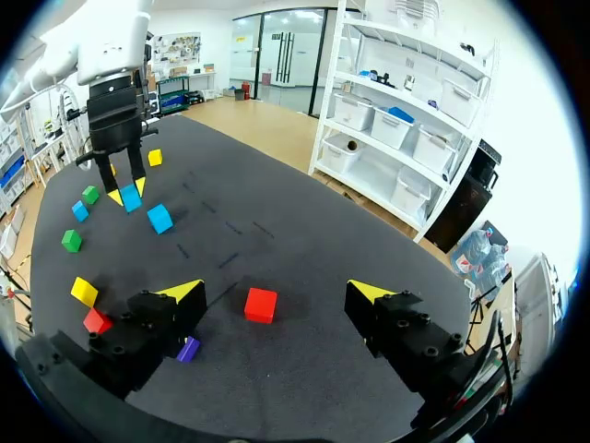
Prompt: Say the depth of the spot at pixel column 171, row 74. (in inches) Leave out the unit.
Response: 89.7

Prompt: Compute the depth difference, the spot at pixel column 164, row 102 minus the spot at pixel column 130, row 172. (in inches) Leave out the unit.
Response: 79.4

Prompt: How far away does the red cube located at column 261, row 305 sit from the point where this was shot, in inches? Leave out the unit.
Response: 7.4

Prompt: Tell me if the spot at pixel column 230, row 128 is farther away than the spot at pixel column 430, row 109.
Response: Yes

